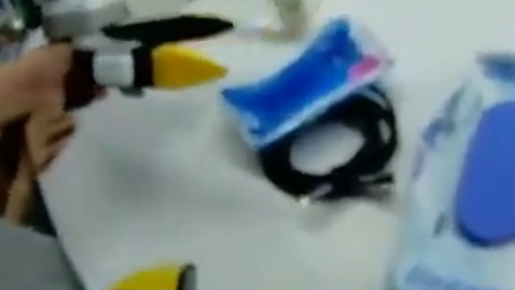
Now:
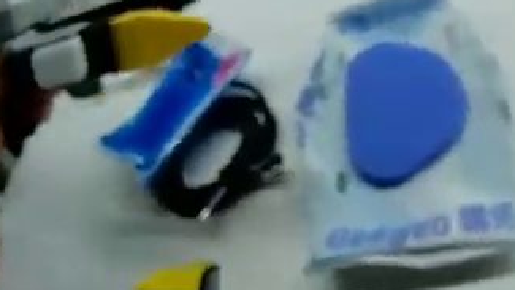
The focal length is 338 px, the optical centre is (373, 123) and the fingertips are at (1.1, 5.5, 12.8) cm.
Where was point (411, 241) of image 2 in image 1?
out of view
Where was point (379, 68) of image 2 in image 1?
[508, 128]
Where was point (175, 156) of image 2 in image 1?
[290, 136]
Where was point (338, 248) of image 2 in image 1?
[414, 285]
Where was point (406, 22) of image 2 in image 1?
out of view
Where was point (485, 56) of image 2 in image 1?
out of view
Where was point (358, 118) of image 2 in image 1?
[474, 169]
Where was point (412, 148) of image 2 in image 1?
[511, 218]
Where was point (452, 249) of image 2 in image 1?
out of view
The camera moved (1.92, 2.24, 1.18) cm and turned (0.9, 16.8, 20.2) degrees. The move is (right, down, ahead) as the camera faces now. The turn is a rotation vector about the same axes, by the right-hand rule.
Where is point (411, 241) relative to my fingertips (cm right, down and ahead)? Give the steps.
Same point in image 1: out of view, so can't triangulate
Depth by eye ≈ 13.9 cm
Right of the camera ≈ 1.7 cm
Down from the camera ≈ 5.1 cm
From the fingertips = (right, down, depth) - fingertips = (1.7, 5.1, 13.9) - (1.1, 5.5, 12.8) = (0.6, -0.4, 1.1) cm
Between the fingers? maybe
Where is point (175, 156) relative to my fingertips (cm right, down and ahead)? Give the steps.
Same point in image 1: (290, 136)
Lens distortion: too large to triangulate
Depth by eye ≈ 22.1 cm
Right of the camera ≈ -14.8 cm
Down from the camera ≈ 2.5 cm
From the fingertips = (right, down, depth) - fingertips = (-14.8, 2.5, 22.1) - (1.1, 5.5, 12.8) = (-15.9, -3.0, 9.3) cm
Between the fingers? no
